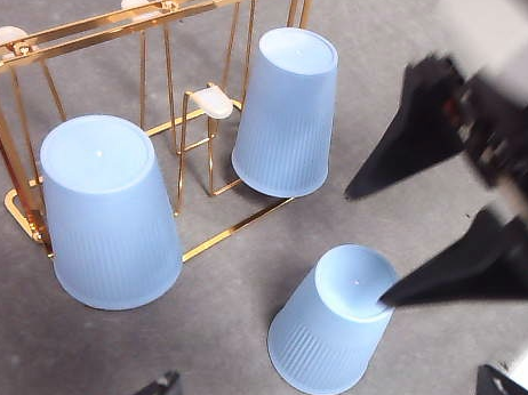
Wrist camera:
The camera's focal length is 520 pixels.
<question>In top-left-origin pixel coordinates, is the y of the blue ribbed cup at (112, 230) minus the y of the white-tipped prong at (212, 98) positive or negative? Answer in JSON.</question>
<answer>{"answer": "positive"}</answer>
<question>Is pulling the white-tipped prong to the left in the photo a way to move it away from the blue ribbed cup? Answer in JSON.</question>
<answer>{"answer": "no"}</answer>
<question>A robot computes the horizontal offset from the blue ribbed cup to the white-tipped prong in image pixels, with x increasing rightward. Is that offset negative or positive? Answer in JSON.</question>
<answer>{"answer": "positive"}</answer>
